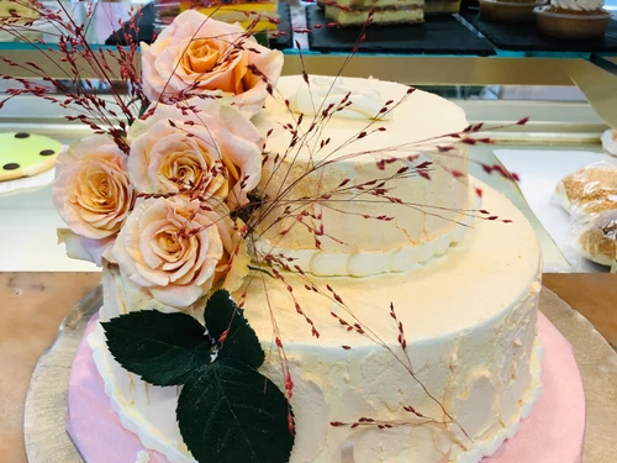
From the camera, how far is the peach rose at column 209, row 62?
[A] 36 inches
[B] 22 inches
B
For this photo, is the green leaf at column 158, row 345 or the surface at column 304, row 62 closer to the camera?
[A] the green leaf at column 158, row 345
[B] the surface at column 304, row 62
A
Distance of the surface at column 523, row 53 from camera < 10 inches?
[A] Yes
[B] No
B
